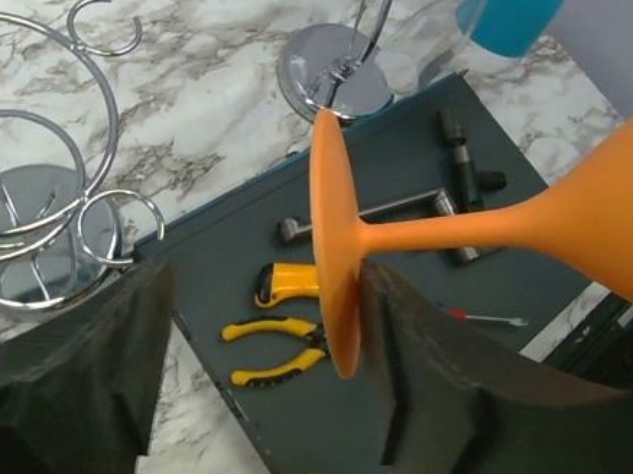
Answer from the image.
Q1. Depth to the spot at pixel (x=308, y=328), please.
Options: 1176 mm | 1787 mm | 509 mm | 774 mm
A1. 509 mm

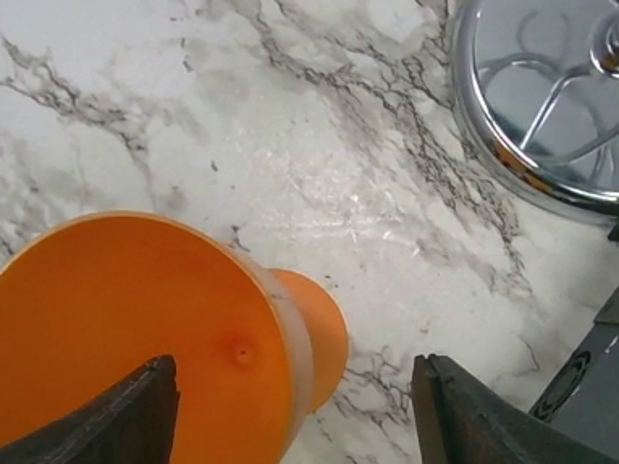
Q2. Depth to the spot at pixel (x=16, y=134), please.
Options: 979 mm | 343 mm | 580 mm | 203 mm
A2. 343 mm

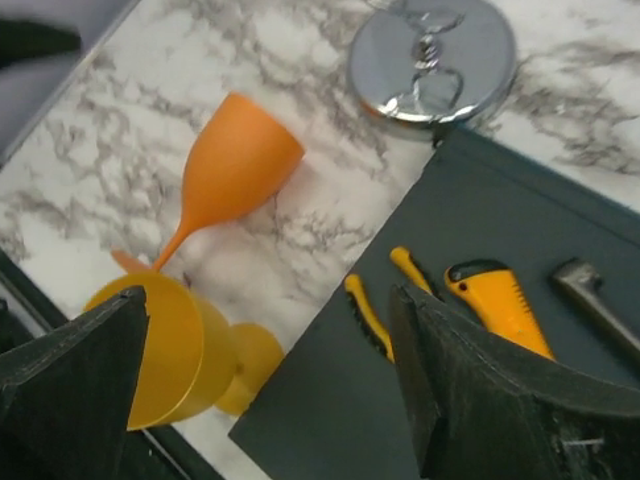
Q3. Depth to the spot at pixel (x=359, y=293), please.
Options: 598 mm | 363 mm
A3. 363 mm

